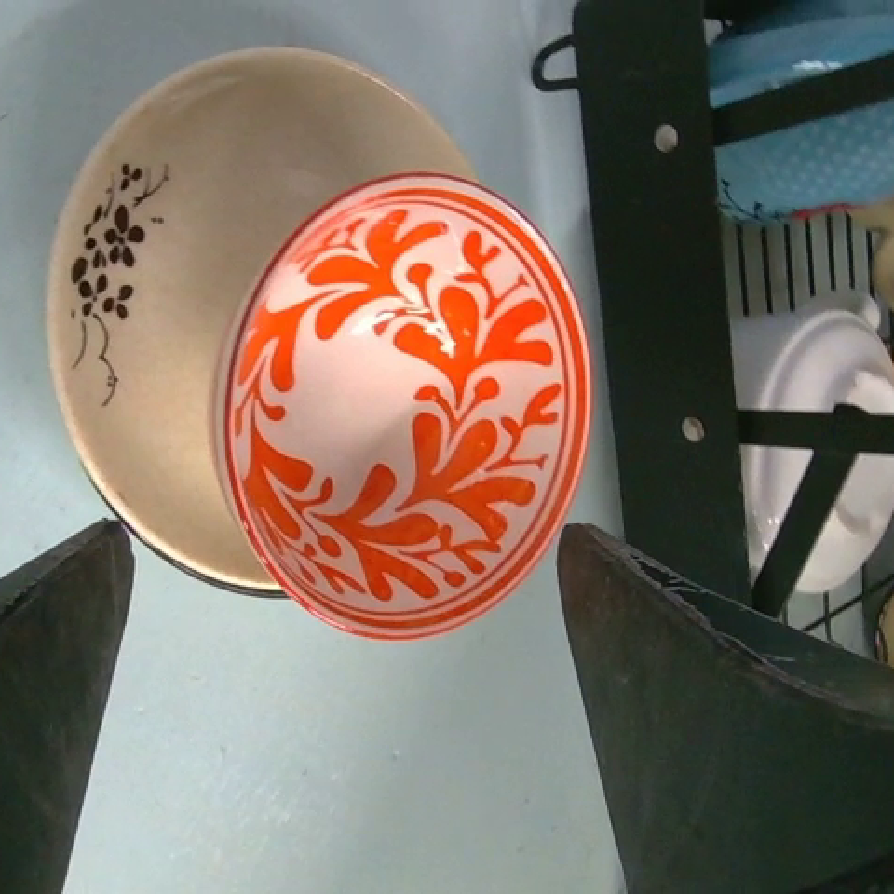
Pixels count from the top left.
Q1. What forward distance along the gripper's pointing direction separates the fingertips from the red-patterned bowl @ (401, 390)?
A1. Around 0.09 meters to go.

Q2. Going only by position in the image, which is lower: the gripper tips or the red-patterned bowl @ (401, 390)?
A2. In the image, the gripper tips appear lower than the red-patterned bowl @ (401, 390).

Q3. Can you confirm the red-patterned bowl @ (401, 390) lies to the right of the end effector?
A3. yes

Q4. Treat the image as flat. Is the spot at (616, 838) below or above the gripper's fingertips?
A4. In the image, the spot at (616, 838) is below the gripper's fingertips.

